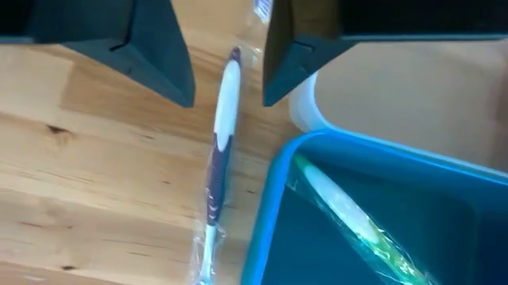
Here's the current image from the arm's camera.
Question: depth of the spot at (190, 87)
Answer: approximately 9.9 centimeters

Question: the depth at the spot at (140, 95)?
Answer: approximately 17.8 centimeters

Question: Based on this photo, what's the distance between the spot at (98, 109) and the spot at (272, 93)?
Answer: approximately 13.9 centimeters

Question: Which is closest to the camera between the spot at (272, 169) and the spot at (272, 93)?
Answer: the spot at (272, 93)

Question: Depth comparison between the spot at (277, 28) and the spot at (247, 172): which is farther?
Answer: the spot at (247, 172)

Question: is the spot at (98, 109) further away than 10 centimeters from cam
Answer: yep

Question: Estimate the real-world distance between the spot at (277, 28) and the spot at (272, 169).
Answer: approximately 10.4 centimeters

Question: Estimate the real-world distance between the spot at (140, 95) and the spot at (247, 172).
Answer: approximately 9.1 centimeters

